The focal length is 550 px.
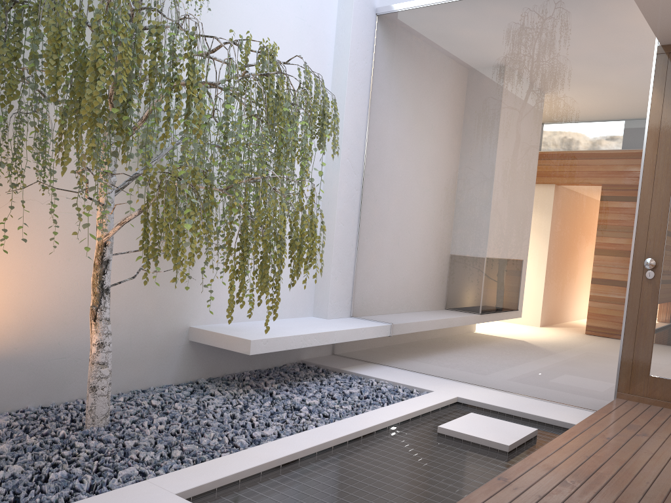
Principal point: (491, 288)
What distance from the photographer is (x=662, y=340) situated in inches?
149

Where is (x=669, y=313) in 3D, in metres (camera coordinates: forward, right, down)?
(3.77, 1.23, 0.17)

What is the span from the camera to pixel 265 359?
4.63 metres

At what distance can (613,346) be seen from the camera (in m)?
3.96

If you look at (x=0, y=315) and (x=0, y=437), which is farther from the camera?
(x=0, y=315)

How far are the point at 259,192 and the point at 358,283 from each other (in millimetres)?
2509

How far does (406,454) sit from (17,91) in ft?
7.79

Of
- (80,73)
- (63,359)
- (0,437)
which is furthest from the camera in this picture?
(63,359)

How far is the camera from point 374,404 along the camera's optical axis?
3890 mm

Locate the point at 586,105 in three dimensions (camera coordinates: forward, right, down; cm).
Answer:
(404, 68, -135)

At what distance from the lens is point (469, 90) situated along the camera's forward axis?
453 cm

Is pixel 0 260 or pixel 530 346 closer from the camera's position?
pixel 0 260

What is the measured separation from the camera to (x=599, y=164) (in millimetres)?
3999

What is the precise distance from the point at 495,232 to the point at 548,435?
66.6 inches

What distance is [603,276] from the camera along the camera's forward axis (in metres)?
3.99

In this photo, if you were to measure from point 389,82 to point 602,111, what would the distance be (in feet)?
6.74

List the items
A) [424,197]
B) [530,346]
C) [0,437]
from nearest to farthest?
[0,437], [530,346], [424,197]

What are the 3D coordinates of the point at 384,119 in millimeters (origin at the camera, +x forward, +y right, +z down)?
(4974, -989, -1528)

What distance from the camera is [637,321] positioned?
3.86 metres

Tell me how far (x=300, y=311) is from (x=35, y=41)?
118 inches

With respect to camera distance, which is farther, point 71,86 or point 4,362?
point 4,362

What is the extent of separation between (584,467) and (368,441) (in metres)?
1.31

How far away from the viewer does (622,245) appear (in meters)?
3.92
